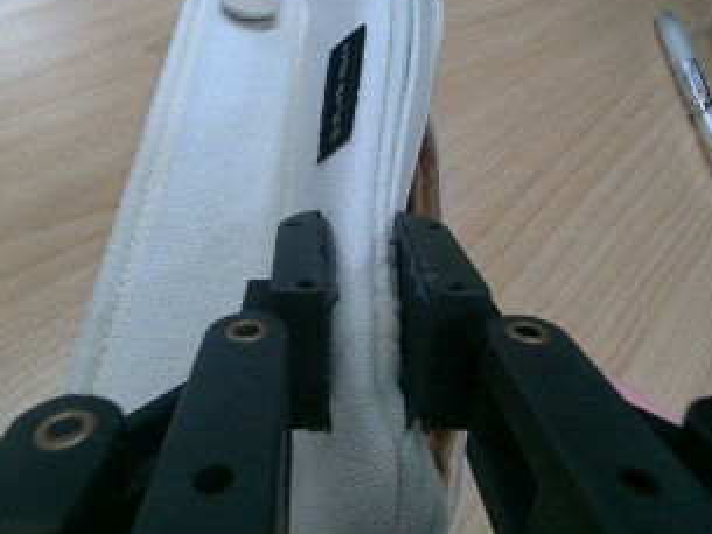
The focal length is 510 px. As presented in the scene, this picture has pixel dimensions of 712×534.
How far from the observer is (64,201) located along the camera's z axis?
173 millimetres

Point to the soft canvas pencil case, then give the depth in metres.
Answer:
(276, 183), 0.189 metres

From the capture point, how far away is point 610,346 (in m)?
0.204

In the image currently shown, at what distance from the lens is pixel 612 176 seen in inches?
9.97

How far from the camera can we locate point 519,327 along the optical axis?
7.9cm

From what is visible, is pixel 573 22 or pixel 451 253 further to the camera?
pixel 573 22

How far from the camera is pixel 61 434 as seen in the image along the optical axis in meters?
0.058

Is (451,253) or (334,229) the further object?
(334,229)

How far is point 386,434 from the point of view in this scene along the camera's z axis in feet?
0.305

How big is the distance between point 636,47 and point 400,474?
1.074 feet

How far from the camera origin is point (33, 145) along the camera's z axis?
0.590 ft

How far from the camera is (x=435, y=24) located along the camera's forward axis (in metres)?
0.160

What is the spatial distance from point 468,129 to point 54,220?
18.1 cm

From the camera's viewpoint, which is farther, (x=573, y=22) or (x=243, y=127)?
(x=573, y=22)

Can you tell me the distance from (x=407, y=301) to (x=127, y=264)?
0.359 feet

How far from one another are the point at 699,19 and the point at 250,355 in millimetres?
417

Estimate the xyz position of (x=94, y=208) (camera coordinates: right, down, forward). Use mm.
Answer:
(-93, -21, 174)

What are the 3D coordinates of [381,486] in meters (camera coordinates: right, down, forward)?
(0.004, 0.039, 0.091)
